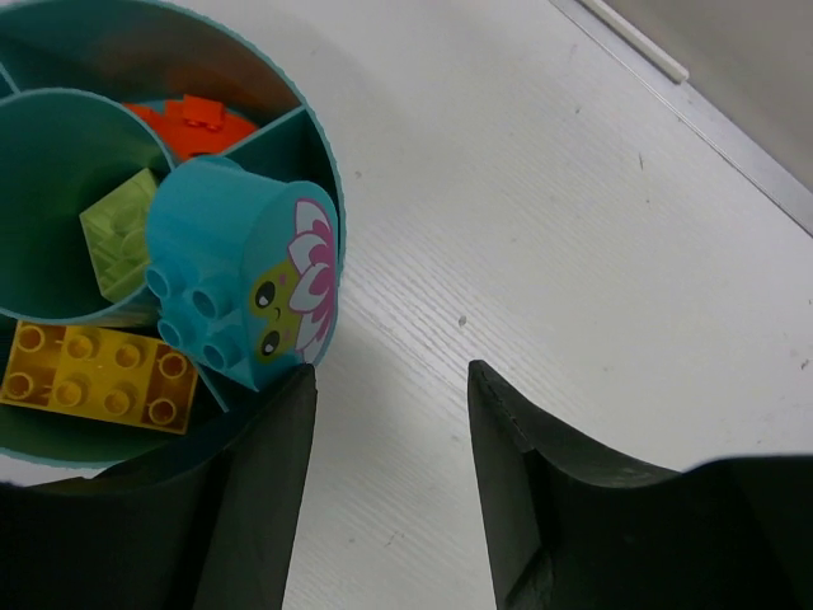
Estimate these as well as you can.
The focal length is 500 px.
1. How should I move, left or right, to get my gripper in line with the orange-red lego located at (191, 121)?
Left
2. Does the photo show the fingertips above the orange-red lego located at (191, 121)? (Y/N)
N
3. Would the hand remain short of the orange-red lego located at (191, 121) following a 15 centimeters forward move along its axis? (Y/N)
N
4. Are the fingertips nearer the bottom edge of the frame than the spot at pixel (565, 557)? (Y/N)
N
